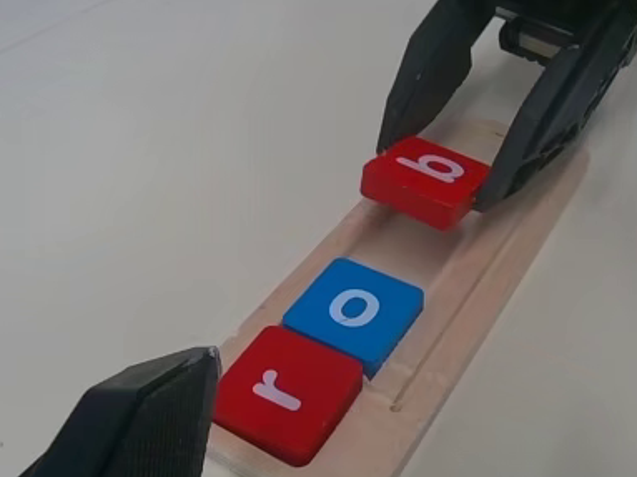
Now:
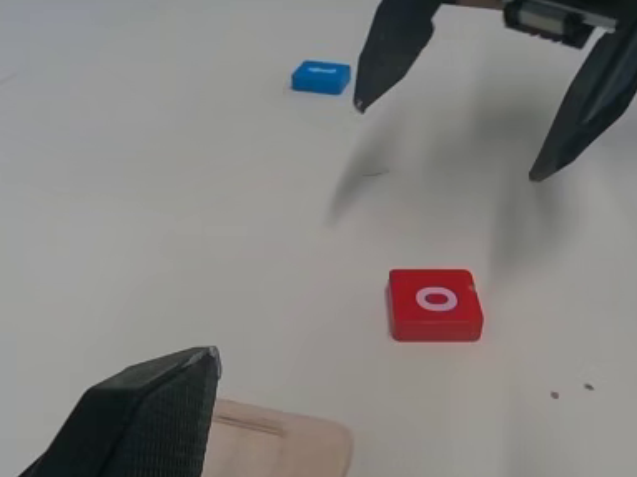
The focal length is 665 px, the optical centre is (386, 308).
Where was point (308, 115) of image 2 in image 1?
out of view
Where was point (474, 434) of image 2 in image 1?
out of view
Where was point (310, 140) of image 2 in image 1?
out of view
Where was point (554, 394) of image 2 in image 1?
out of view
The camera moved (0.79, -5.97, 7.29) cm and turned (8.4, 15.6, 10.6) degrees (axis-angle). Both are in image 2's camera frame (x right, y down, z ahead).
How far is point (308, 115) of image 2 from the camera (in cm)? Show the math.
Match in image 1: out of view, so can't triangulate
Estimated depth ≈ 37.4 cm
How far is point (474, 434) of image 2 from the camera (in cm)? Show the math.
Match in image 1: out of view, so can't triangulate
Estimated depth ≈ 19.4 cm
